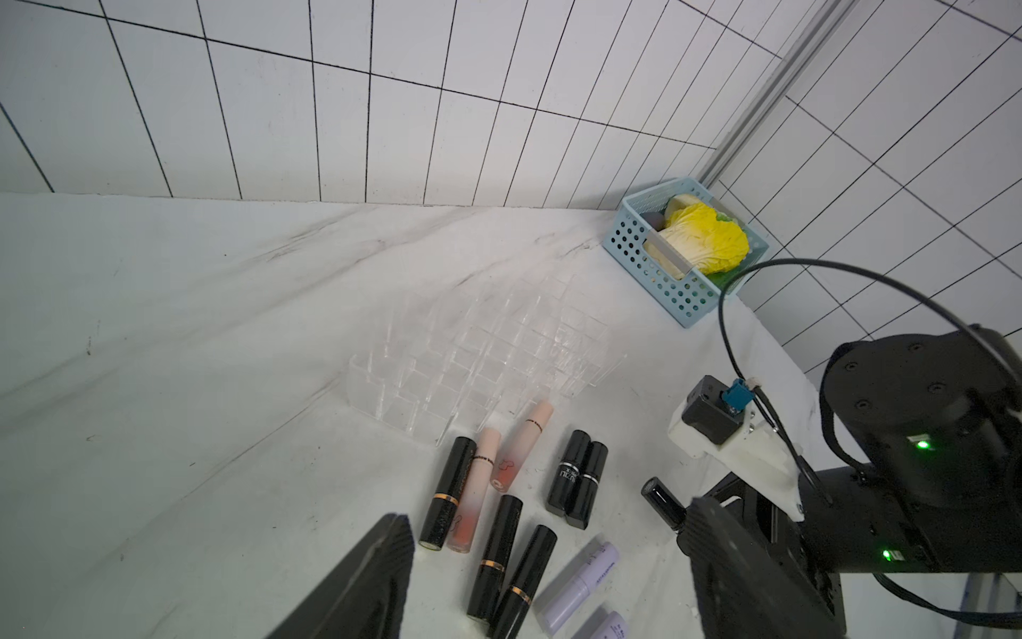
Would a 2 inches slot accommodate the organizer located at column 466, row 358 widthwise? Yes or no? no
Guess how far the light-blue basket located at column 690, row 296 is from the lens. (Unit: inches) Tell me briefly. It's 20.3 inches away.
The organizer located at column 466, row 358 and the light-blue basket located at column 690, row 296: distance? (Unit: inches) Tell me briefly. approx 13.2 inches
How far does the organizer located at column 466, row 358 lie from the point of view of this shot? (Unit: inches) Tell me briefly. The organizer located at column 466, row 358 sits about 14.6 inches away.
